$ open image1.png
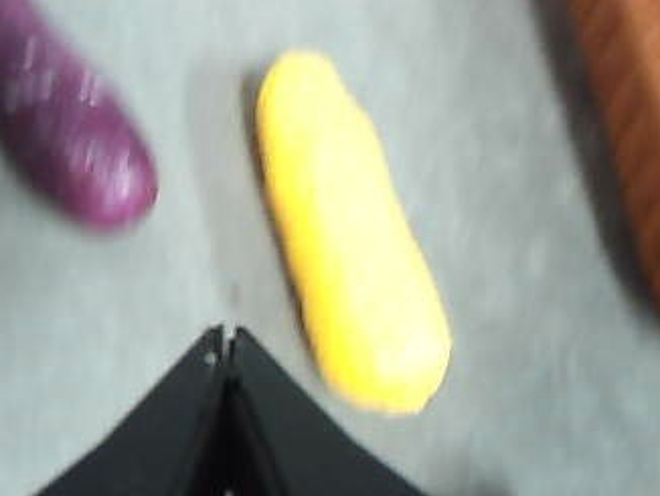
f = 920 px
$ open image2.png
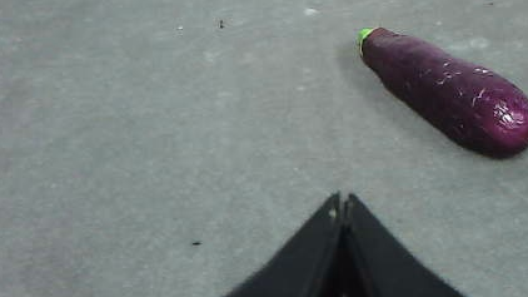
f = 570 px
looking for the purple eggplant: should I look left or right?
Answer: right
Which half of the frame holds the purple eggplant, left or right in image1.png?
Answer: left
